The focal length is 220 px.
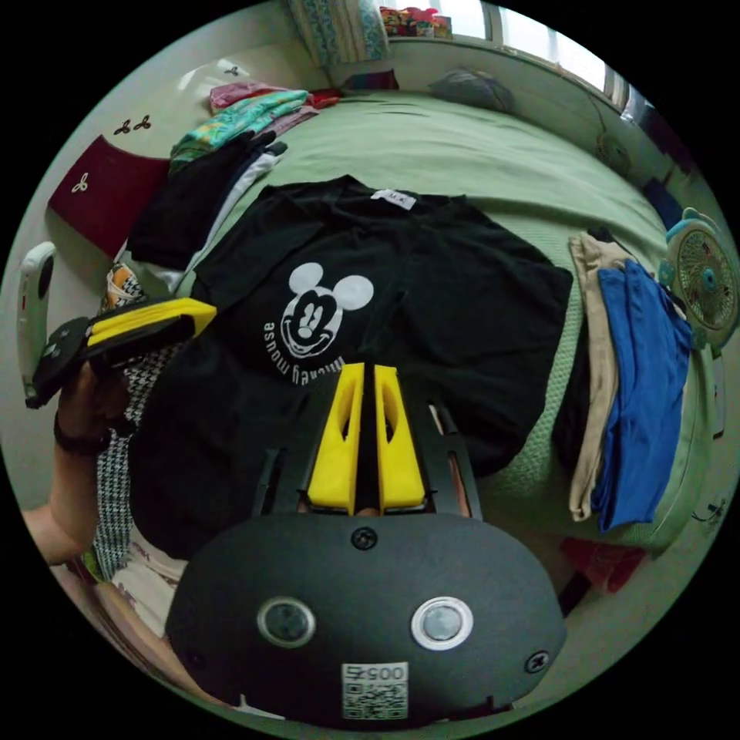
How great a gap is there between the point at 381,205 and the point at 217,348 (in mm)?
308

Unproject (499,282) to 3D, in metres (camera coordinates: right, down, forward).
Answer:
(0.142, -0.104, 0.207)

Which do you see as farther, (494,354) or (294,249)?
(294,249)

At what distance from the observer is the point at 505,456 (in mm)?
167

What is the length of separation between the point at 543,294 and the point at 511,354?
0.299ft

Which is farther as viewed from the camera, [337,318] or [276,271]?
[276,271]

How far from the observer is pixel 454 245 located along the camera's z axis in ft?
0.74

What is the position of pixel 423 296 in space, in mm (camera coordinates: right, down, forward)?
(54, -84, 219)

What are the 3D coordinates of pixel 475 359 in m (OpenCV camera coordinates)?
(0.099, -0.015, 0.195)

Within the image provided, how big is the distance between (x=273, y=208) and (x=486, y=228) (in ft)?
1.10

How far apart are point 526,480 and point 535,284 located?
0.22 metres

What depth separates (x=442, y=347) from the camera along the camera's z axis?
8.01 inches

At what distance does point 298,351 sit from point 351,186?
0.28 metres

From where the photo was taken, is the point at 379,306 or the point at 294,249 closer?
the point at 379,306

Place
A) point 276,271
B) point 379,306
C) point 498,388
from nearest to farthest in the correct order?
point 498,388 → point 379,306 → point 276,271

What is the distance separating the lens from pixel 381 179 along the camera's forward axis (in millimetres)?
277

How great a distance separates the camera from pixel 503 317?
0.20 m

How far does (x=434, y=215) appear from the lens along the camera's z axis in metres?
0.23

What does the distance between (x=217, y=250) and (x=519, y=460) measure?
0.53 metres

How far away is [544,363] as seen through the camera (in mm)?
179

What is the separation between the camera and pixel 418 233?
0.776 ft

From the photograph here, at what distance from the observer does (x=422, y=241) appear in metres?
0.23

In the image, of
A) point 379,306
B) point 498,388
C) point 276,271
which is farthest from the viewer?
point 276,271
